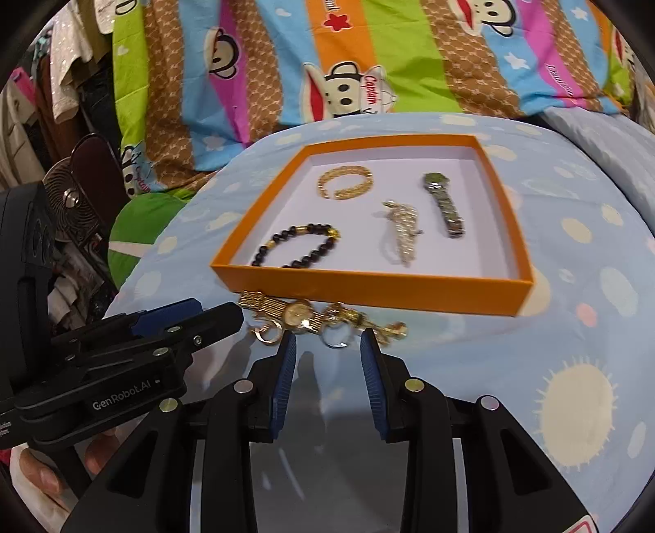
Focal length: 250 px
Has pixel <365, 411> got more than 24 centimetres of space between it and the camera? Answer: no
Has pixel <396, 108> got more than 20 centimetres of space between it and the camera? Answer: yes
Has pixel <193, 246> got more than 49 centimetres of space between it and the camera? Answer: no
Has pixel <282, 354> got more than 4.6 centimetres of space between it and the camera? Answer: yes
